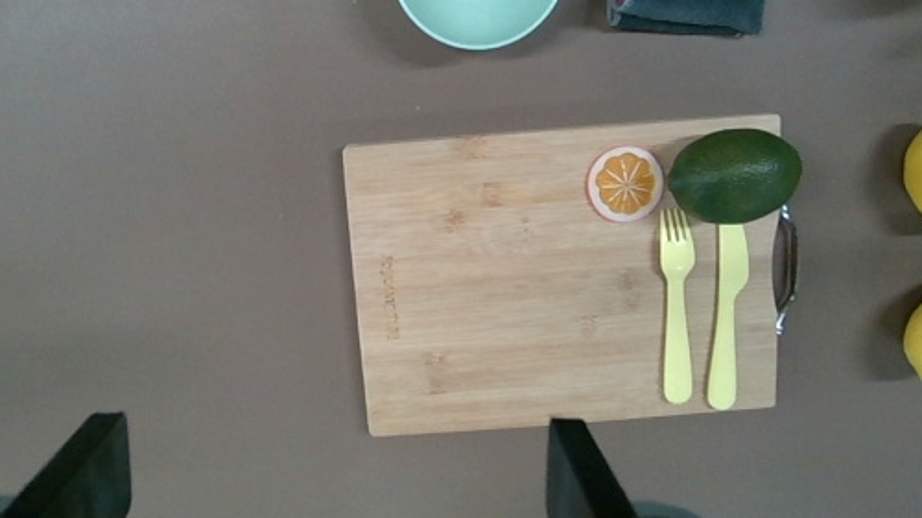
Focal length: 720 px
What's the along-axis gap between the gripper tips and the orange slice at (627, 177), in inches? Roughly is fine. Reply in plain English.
To be level with the orange slice at (627, 177), the gripper must still advance 15 inches.
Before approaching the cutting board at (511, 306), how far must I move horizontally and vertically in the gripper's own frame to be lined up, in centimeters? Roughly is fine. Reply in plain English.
The alignment correction needed for the cutting board at (511, 306) in the gripper frame is 11 centimeters right and 9 centimeters down.
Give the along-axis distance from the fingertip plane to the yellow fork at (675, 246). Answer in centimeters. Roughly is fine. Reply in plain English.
The along-axis distance from the fingertips to the yellow fork at (675, 246) works out to 37 centimeters.
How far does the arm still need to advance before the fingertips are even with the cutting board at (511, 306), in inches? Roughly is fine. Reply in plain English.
Only counting the approach direction, the cutting board at (511, 306) is forward of the fingertip plane by 15 inches.
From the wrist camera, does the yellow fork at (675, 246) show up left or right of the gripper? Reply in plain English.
To center on the yellow fork at (675, 246), the arm must translate right.
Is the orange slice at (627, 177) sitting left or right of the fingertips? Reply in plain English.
The orange slice at (627, 177) is positioned to the gripper's right.
